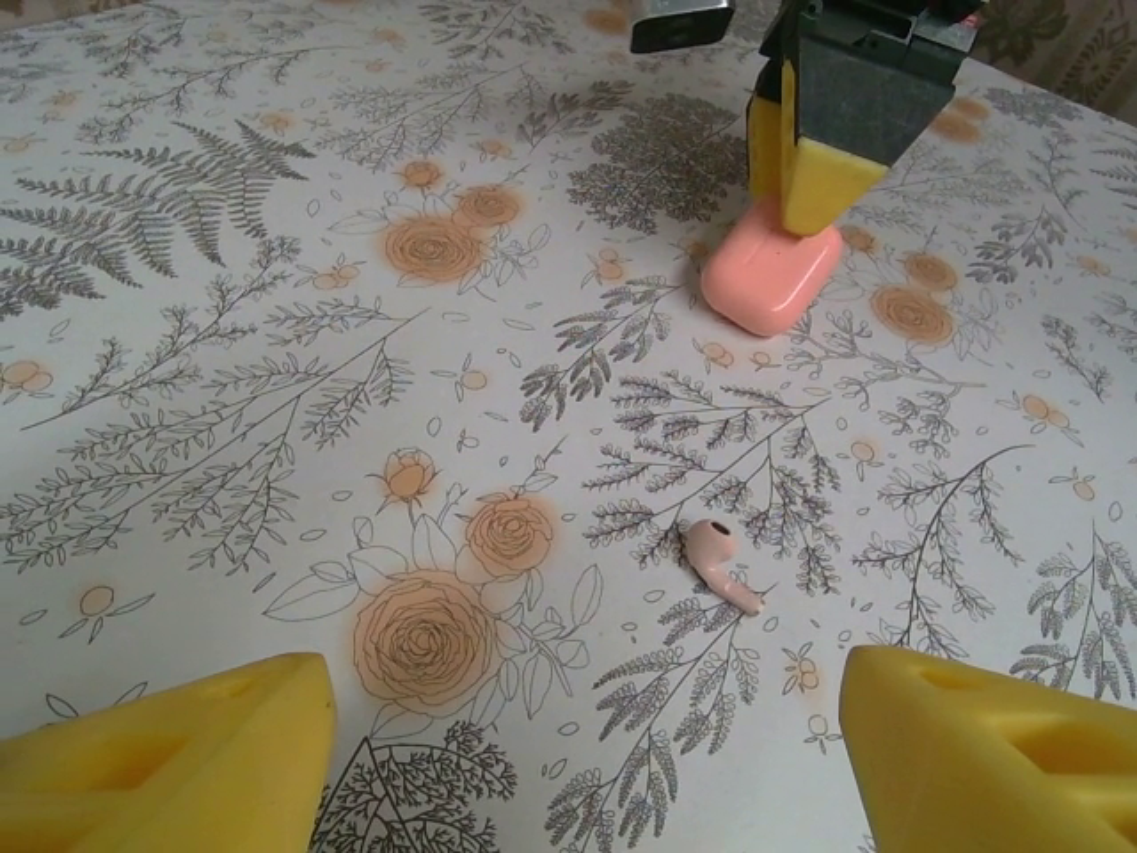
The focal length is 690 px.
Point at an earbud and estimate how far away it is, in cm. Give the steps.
Position in the image: (711, 553)
Edge pixels: (698, 523), (742, 611)
Span in pixels = √((742 − 698)² + (611 − 523)²) = 98 px
Real span ≈ 2.9 cm
Depth = focal length × real span ÷ span in pixels = 690 × 2.9 ÷ 98 = 20.4 cm
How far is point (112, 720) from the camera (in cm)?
7.3
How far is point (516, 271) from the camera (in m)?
0.297
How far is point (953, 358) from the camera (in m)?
0.304
